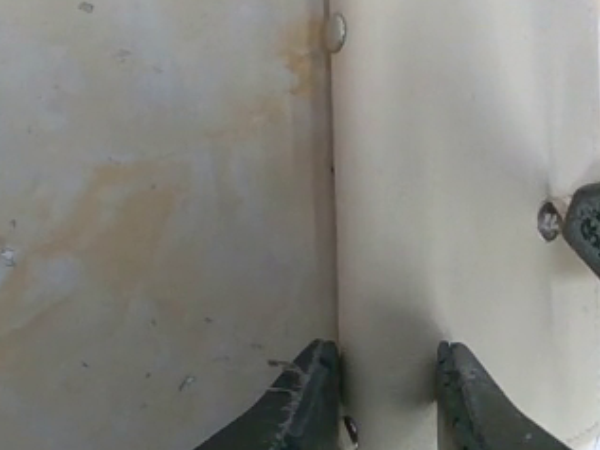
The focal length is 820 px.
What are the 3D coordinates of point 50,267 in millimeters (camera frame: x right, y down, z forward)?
(-36, 6, 123)

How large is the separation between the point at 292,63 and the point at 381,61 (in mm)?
16

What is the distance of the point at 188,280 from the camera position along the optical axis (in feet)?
0.450

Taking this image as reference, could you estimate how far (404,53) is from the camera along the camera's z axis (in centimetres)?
15.1

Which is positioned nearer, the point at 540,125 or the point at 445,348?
the point at 445,348

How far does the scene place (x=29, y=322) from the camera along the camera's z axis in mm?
121

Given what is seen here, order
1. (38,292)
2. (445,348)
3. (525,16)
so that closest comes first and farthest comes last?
1. (38,292)
2. (445,348)
3. (525,16)

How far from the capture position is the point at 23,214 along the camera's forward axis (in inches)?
4.77

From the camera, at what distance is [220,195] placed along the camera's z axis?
0.141 metres

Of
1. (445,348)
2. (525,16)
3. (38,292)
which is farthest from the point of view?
(525,16)

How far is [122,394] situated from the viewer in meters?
0.130

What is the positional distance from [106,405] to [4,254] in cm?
2.8

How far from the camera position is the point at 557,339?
0.176 meters

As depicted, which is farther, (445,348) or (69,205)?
(445,348)

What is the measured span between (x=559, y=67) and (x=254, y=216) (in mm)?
79

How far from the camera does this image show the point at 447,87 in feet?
0.511

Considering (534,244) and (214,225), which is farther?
(534,244)

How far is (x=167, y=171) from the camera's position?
13.5cm

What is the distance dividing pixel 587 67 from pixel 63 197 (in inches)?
4.78

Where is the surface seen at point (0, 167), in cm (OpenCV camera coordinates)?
(-4.2, -0.8, 11.9)

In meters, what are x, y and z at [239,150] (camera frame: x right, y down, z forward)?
(-0.010, -0.013, 0.143)

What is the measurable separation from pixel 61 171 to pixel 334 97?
2.06 inches

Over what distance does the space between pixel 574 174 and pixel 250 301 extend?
82mm
